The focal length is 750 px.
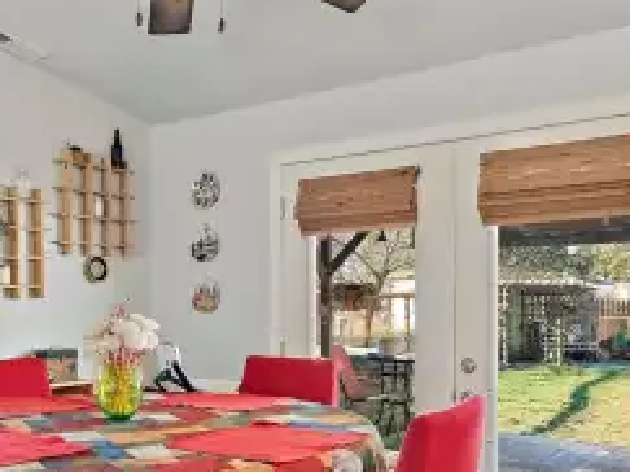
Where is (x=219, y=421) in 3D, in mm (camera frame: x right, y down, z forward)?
(-280, 534, 2099)

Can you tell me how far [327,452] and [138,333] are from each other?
0.71 m

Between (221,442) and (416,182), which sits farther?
(416,182)

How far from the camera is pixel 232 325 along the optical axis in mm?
3954

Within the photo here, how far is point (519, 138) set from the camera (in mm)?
3218

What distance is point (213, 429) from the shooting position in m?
1.98

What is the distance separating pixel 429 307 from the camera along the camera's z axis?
338 cm

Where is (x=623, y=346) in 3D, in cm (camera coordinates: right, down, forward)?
(116, 43, 300)

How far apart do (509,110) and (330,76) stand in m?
0.83

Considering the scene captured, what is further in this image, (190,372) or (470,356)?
(190,372)

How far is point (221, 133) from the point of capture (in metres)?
4.10

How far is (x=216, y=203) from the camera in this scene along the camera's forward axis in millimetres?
4080

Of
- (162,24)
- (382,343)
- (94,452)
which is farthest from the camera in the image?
(382,343)

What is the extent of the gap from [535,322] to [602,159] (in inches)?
27.1

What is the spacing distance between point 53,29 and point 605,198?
2.41 m

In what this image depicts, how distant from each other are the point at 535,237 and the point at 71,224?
7.43 feet

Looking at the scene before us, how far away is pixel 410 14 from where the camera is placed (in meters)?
3.07

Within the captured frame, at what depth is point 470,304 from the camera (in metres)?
3.28

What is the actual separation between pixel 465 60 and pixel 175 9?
5.05 ft

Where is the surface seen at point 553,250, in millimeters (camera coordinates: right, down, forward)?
(937, 73, 3167)

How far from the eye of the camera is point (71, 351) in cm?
377

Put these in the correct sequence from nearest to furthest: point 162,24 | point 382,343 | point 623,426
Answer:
point 162,24 → point 623,426 → point 382,343

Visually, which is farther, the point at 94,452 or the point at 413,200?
the point at 413,200
